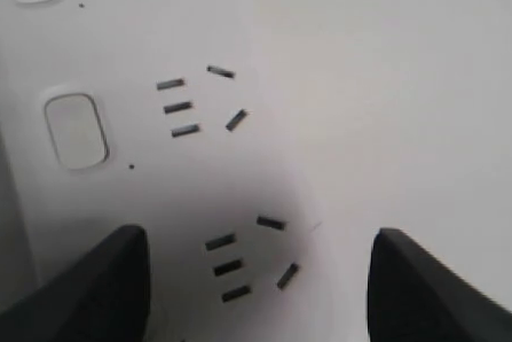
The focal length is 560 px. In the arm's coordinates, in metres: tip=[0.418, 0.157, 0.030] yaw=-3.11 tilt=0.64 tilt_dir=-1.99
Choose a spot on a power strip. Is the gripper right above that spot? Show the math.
Power strip: at (127, 85)
Where the gripper would land: (229, 292)
Offset right in the picture ≈ -0.028 m
Offset up in the picture ≈ 0.051 m
Picture right, in the arm's axes = (cos(yaw), sin(yaw)) = (cos(-3.11), sin(-3.11)) = (-1.000, -0.032)
Picture up, in the arm's axes = (-sin(yaw), cos(yaw)) = (0.032, -1.000)
Move = offset right * picture right + offset up * picture up = -0.028 * (-1.000, -0.032) + 0.051 * (0.032, -1.000) = (0.030, -0.050) m
Goal = tip + move = (0.418, 0.157) + (0.030, -0.050) = (0.448, 0.107) m
Length of the move = sqrt(0.030^2 + (-0.050)^2) = 0.058 m
Lined up (within 0.02 m)? 0.058 >= 0.02, so no
